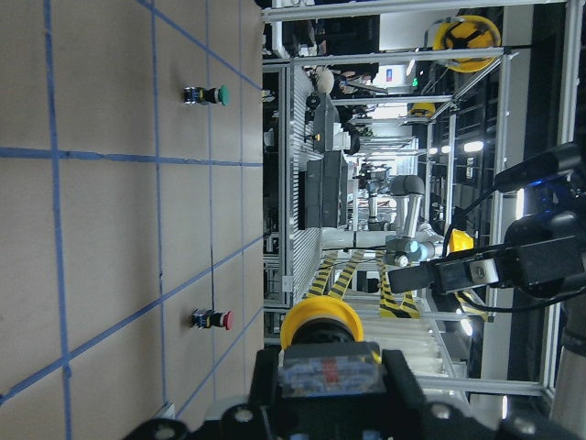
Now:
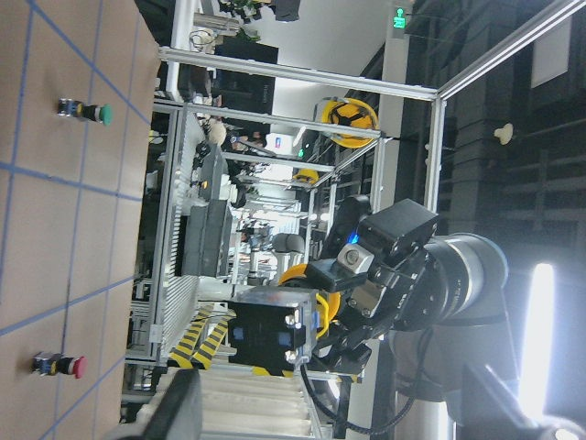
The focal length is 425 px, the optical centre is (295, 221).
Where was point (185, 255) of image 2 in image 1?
[306, 209]
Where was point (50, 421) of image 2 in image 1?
[211, 364]
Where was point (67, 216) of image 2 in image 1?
[203, 192]
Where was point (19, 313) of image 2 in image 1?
[178, 279]
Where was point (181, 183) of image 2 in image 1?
[296, 140]
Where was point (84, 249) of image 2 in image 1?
[220, 218]
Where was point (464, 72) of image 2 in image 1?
out of view
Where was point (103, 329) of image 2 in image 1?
[243, 284]
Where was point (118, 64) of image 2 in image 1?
[228, 40]
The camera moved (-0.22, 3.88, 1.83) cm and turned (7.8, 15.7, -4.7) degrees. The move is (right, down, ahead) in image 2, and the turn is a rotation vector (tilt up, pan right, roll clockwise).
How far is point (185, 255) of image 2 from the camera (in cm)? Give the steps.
Same point in image 1: (306, 209)
Lens distortion: small
With the camera's turn undone = (306, 209) rotated by (-7.8, -15.7, 4.7) degrees = (186, 264)
Disparity in y = 264 - 255 = 9 px, too small to triangulate
Depth ≈ 206.2 cm
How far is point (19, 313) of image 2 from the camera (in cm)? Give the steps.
Same point in image 1: (178, 279)
Lens distortion: small
With the camera's turn undone = (178, 279) rotated by (-7.8, -15.7, 4.7) degrees = (25, 335)
Disparity in y = 335 - 313 = 22 px
Pixels from centre = 335 - 221 = 114 px
Depth = (focal length * move down - pixels from centre * move ahead) / disparity = (425 * 3.88 - 114 * 1.83) / 22 = (1649 - 208.62) / 22 = 1440.38 / 22 = 65.5 cm
